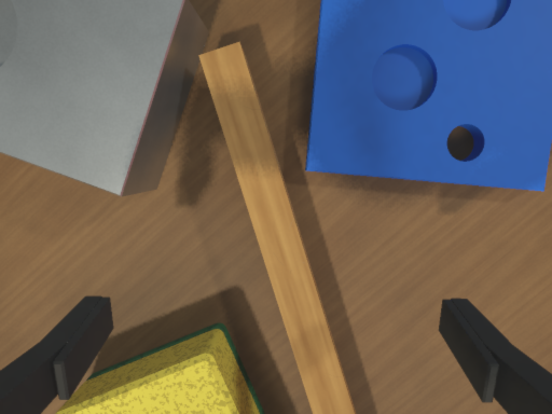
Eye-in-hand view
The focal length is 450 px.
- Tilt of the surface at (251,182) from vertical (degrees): 90
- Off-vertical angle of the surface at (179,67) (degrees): 0
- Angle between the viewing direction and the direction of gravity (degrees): 6
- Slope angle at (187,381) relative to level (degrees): 0
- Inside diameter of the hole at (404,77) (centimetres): 2.4
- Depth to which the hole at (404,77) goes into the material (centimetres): 0.5
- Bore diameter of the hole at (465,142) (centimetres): 1.4
